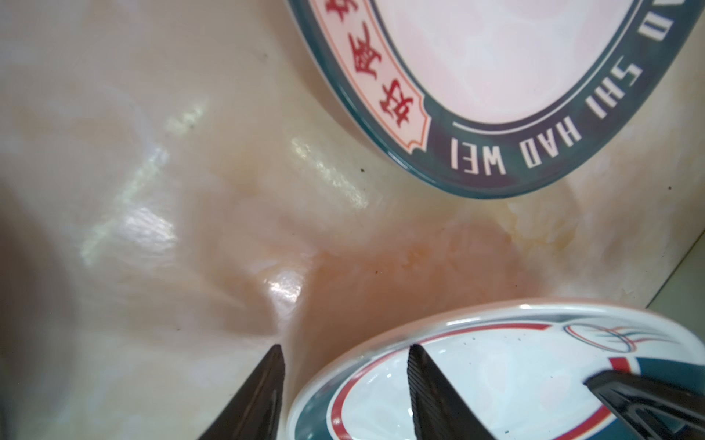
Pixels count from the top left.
**If a crop mistakenly cut the part of the lettered-rim plate at (481,159) out of the photo, which half was kept, right or left?**
left

**If the left half of the photo were blacked out, could you still see the part of the lettered-rim plate at (481,159)?**
yes

